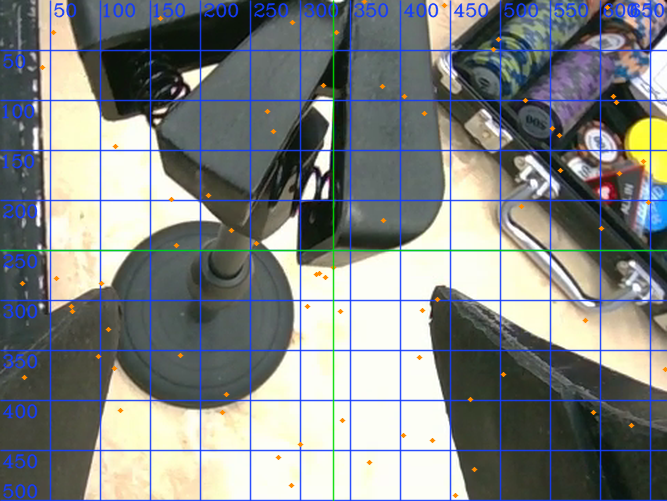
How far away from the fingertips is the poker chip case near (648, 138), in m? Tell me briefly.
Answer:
The separation between the fingertips and the poker chip case near (648, 138) measures 0.396 metres.
